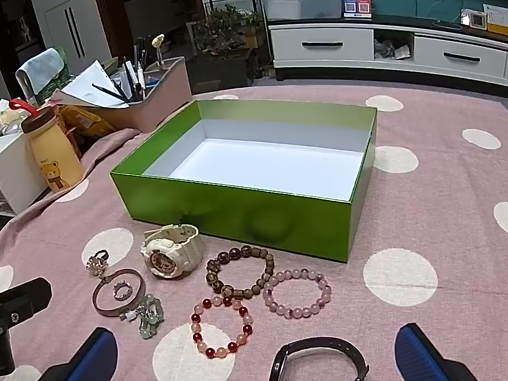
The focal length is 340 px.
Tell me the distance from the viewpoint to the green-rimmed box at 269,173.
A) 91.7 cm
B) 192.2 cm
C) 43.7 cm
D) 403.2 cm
C) 43.7 cm
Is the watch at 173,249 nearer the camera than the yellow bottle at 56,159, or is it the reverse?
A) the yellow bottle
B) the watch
B) the watch
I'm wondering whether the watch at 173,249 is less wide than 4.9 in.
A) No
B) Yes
B) Yes
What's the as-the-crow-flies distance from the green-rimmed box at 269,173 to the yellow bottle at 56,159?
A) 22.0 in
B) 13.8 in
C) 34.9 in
B) 13.8 in
